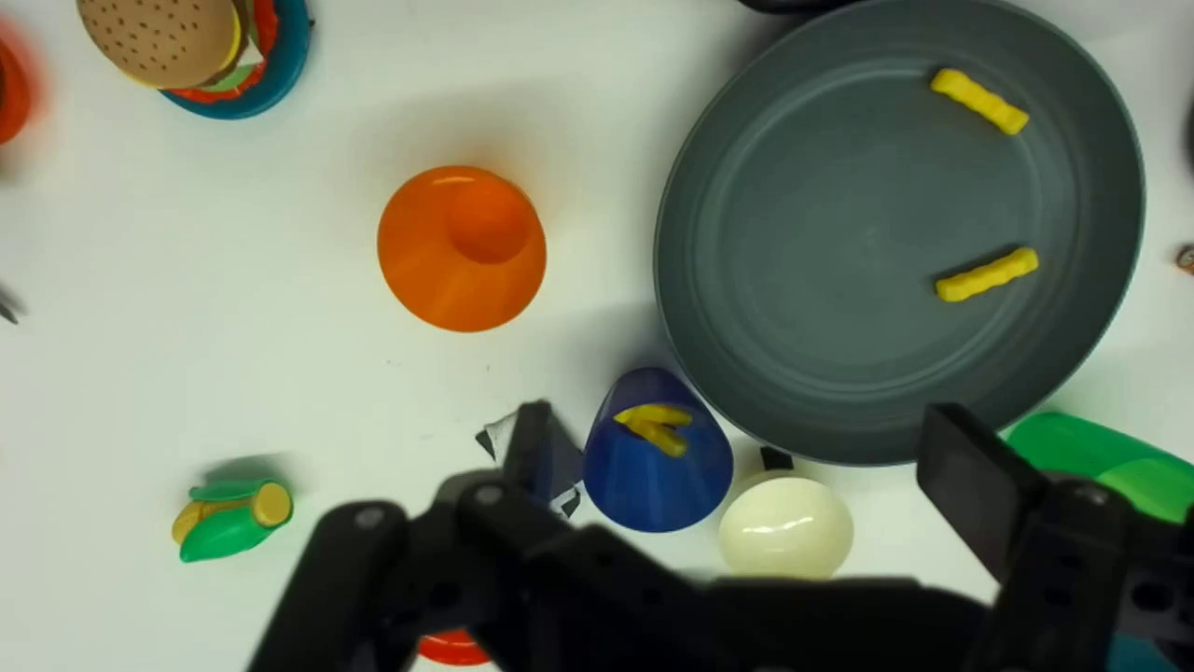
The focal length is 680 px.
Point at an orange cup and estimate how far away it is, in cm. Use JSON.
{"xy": [462, 244], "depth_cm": 39.1}
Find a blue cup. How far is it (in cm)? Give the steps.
Location: (657, 491)
Endpoints: (602, 407), (708, 513)
Size in pixels = √((708 - 602)² + (513 - 407)²) = 150 px
Actual size ≈ 8.0 cm
Distance = focal length × actual size / size in pixels = 680 × 8.0 / 150 = 36.3 cm
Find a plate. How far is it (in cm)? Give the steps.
Location: (852, 189)
Endpoints: (657, 232), (1140, 232)
Size in pixels = 1140 - 657 = 483 px
Actual size ≈ 25.0 cm
Distance = focal length × actual size / size in pixels = 680 × 25.0 / 483 = 35.2 cm
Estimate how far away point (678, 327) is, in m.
0.383
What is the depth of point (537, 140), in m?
0.374
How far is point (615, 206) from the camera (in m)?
0.385
